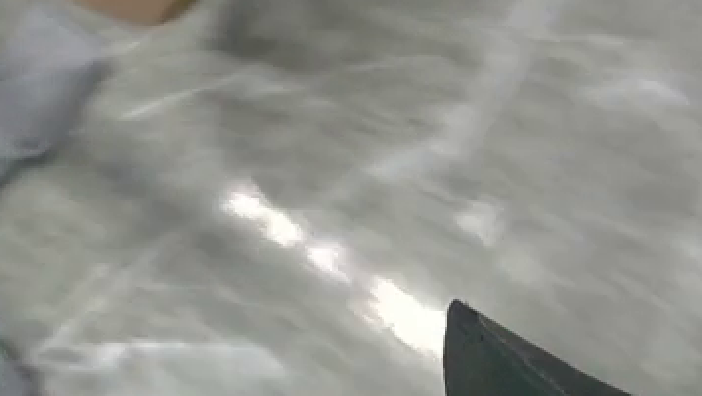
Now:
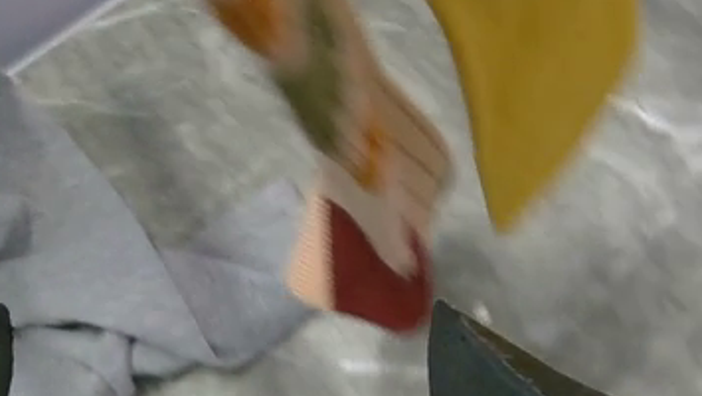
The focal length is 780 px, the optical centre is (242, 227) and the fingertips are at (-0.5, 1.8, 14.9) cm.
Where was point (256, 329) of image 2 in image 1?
[47, 115]
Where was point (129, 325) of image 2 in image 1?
out of view
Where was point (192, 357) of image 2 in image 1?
[7, 157]
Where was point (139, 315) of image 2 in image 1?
out of view
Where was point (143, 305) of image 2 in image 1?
out of view
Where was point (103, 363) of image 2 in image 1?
out of view
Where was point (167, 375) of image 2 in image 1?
out of view
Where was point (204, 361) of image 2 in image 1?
[18, 157]
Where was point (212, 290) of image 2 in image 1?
[3, 102]
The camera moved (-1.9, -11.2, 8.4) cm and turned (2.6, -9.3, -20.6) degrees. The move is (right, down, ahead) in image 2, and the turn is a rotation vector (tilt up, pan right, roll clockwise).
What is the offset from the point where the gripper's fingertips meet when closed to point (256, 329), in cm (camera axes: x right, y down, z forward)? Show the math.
Same point in image 1: (47, 115)
Lens distortion: small
With the camera's turn undone = (47, 115) rotated by (-2.6, 9.3, 20.6) degrees = (219, 115)
Parallax in y = 115 − 329 = -214 px
Pixels from centre = 115 − 227 = -112 px
Depth = (focal length × move down − pixels from centre × move ahead) ÷ parallax = (780 × (-11.2) − (-112) × 8.4) ÷ (-214) = (-8736 − (-940.8)) ÷ (-214) = -7795.2 ÷ (-214) = 36.4 cm
Right of the camera = (x − centre x) × depth ÷ focal length = (256 − 242) × 36.4 ÷ 780 = 0.7 cm
Down from the camera = (y − centre y) × depth ÷ focal length = (329 − 227) × 36.4 ÷ 780 = 4.8 cm
Offset = (right, down, depth) − fingertips = (0.7, 4.8, 36.4) − (-0.5, 1.8, 14.9) = (1.2, 3.0, 21.5) cm
Would the fingertips close on that exact spot? no
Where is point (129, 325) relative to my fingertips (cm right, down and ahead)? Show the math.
Same point in image 1: out of view, so can't triangulate
Depth by eye ≈ 37.1 cm
Right of the camera = (x − centre x) × depth ÷ focal length = (129 − 242) × 37.1 ÷ 780 = -5.4 cm
Down from the camera = (y − centre y) × depth ÷ focal length = (325 − 227) × 37.1 ÷ 780 = 4.7 cm
Offset = (right, down, depth) − fingertips = (-5.4, 4.7, 37.1) − (-0.5, 1.8, 14.9) = (-4.9, 2.9, 22.2) cm
Would the fingertips close on that exact spot? no
